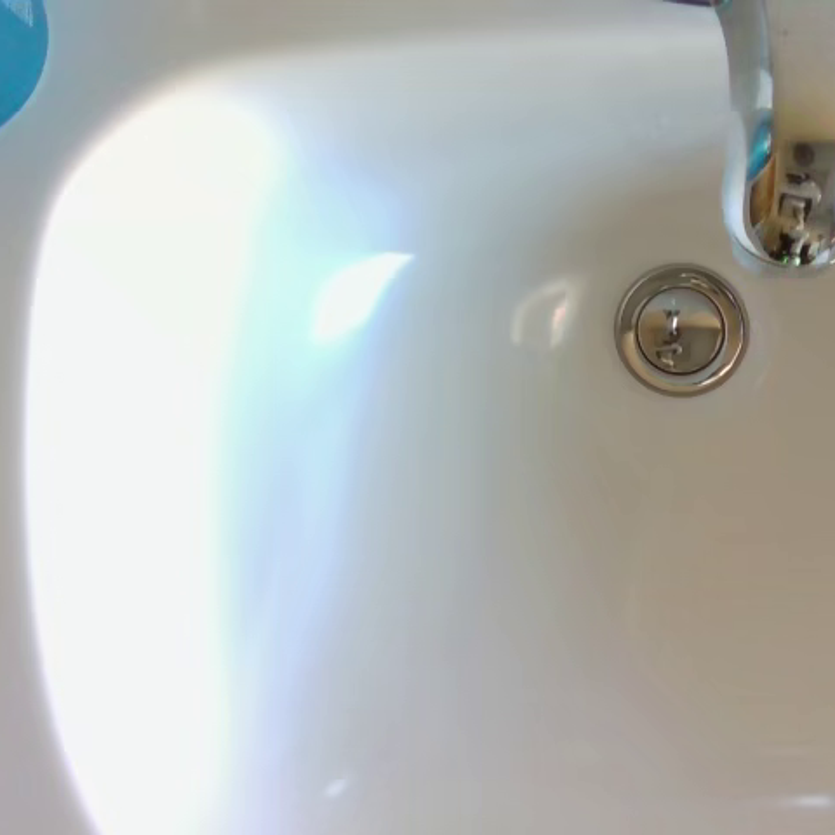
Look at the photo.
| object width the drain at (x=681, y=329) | 0.053 meters |
